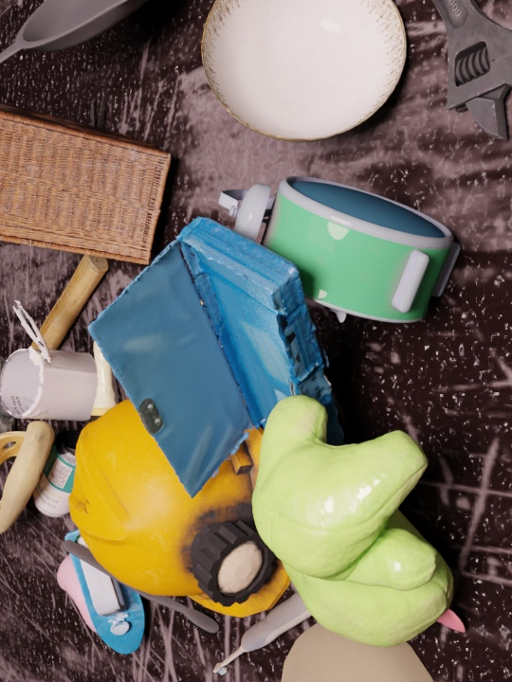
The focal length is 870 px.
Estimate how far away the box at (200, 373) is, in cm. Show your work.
Edges: (203, 217), (335, 443)
Actual size parallel to the image plane ≈ 17.9 cm
Size in the image = √((335 − 203)² + (443 − 217)²) = 262 px
Distance from the camera = focal length × actual size ÷ size in the image = 870 × 17.9 ÷ 262 = 59.4 cm
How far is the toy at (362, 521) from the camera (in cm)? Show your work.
Edges: (317, 400), (317, 622)
Actual size parallel to the image plane ≈ 14.5 cm
Size in the image = 622 − 400 = 222 px
Distance from the camera = focal length × actual size ÷ size in the image = 870 × 14.5 ÷ 222 = 56.8 cm
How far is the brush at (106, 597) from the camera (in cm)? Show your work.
Edges: (68, 552), (135, 651)
Actual size parallel to the image plane ≈ 11.9 cm
Size in the image = √((135 − 68)² + (651 − 552)²) = 120 px
Distance from the camera = focal length × actual size ÷ size in the image = 870 × 11.9 ÷ 120 = 86.3 cm
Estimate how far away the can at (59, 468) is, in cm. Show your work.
Edges: (63, 430), (50, 517)
Actual size parallel to the image plane ≈ 9.9 cm
Size in the image = √((63 − 50)² + (517 − 430)²) = 88 px
Distance from the camera = focal length × actual size ÷ size in the image = 870 × 9.9 ÷ 88 = 97.9 cm
